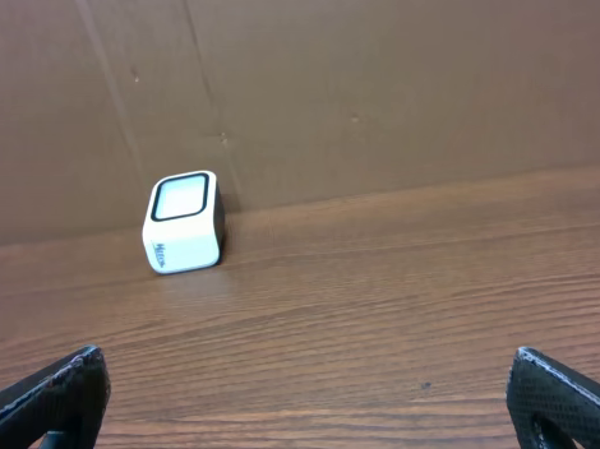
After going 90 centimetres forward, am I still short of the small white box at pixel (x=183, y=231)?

no

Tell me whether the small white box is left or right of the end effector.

To center on the small white box, the arm must translate left.

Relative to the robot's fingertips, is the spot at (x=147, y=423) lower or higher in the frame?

In the frame, the spot at (x=147, y=423) appears lower than the robot's fingertips.

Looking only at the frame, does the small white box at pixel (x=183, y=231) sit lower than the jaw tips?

No.

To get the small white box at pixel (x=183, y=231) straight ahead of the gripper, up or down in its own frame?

In the gripper's frame, the vertical direction toward the small white box at pixel (x=183, y=231) is down.

